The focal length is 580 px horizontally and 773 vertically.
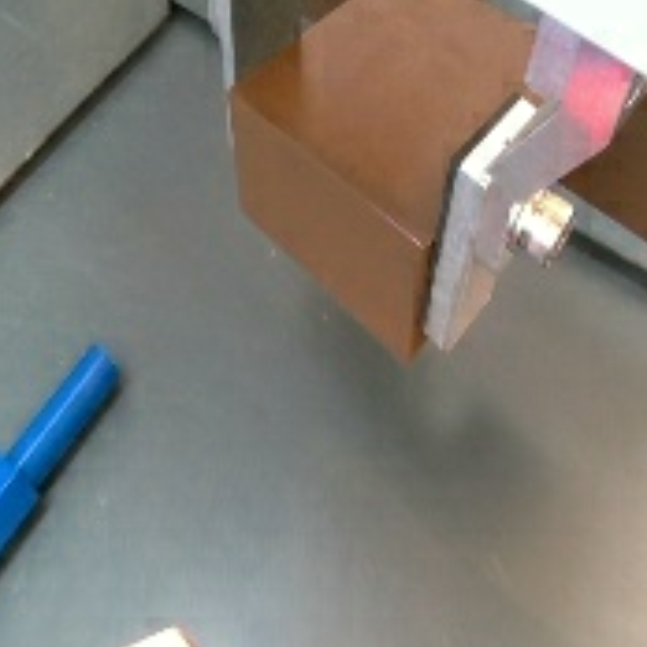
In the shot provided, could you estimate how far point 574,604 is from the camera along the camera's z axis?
0.196m

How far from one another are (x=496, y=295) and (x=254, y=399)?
108 millimetres

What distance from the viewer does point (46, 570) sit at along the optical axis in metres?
0.206

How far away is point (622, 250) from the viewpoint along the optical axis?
0.810 ft

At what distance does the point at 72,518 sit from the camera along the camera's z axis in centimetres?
21.4

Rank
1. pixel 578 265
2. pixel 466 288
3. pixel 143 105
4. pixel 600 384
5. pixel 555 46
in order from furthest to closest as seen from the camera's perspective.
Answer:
pixel 143 105
pixel 578 265
pixel 600 384
pixel 466 288
pixel 555 46

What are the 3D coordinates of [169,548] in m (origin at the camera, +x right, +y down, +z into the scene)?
(-0.056, 0.061, 0.208)

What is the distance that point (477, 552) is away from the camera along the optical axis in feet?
0.671

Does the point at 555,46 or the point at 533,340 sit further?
the point at 533,340

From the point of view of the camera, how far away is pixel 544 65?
3.84 inches

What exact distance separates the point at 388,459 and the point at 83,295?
14.5 cm

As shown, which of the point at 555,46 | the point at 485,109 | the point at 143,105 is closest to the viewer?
the point at 555,46

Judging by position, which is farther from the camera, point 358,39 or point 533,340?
point 533,340

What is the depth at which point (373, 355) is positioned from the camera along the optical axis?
240 mm

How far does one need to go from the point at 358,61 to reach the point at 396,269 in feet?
0.170

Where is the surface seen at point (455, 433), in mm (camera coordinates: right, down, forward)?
(51, 32, 224)

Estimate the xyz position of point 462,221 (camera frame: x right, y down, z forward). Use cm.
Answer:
(2.7, -1.5, 11.5)

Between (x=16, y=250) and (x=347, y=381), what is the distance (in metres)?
0.164

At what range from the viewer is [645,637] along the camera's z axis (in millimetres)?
191

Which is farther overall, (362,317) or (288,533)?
(288,533)

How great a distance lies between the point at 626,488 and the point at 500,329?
0.065 meters

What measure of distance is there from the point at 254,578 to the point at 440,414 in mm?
84

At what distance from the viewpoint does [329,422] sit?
0.749 feet
